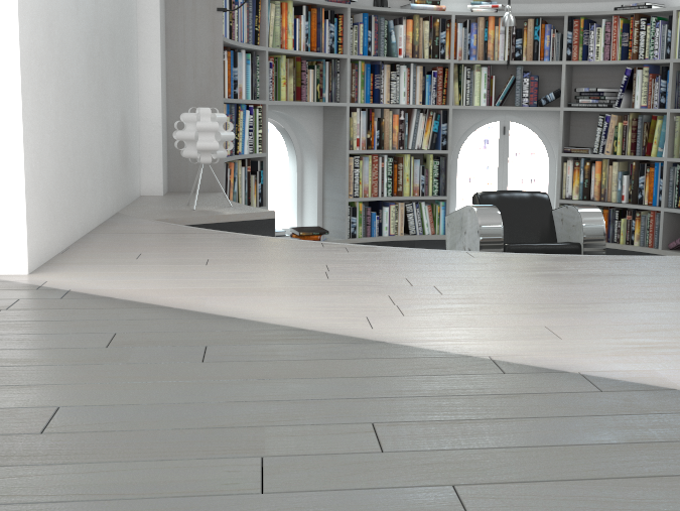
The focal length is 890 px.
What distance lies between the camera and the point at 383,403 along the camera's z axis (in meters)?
1.60

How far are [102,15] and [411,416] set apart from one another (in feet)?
10.3

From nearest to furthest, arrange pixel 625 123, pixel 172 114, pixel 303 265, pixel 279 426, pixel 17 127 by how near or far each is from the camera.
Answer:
pixel 279 426, pixel 17 127, pixel 303 265, pixel 172 114, pixel 625 123

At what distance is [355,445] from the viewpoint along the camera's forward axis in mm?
1399

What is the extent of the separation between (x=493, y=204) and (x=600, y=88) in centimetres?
207

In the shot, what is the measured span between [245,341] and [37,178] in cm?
126

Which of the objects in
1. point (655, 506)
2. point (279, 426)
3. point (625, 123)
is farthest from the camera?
point (625, 123)

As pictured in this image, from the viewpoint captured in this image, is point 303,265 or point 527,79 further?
point 527,79

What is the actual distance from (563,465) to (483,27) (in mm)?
6542

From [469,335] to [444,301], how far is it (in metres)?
0.37

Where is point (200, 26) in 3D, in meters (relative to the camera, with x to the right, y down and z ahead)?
(-0.85, -1.40, 5.52)

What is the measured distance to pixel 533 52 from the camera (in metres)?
7.45

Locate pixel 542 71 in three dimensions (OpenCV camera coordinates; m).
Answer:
(1.76, -1.60, 7.65)

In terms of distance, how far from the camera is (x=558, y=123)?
770 centimetres

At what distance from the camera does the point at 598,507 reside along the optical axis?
118cm

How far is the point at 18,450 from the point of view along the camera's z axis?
1386 mm

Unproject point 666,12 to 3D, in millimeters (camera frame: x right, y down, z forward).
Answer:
(2553, -1900, 6821)

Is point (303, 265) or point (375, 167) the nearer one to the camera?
point (303, 265)

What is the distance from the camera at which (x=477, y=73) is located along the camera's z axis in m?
7.50

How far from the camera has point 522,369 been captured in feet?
5.95

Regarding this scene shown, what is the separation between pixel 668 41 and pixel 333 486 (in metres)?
6.40

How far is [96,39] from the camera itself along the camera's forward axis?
3945 mm

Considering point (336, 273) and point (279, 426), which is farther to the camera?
point (336, 273)
